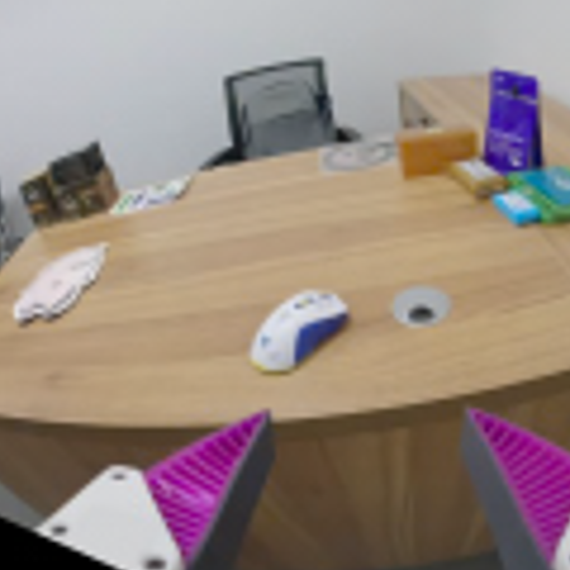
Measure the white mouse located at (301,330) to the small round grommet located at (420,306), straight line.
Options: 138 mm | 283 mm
138 mm
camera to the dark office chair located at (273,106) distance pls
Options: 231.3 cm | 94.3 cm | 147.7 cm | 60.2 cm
147.7 cm
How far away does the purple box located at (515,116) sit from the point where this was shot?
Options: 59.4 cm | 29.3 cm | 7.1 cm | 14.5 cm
59.4 cm
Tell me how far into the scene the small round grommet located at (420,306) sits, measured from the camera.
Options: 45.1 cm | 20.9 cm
45.1 cm
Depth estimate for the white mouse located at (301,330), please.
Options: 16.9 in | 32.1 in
16.9 in
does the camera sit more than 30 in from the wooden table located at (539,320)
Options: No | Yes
No
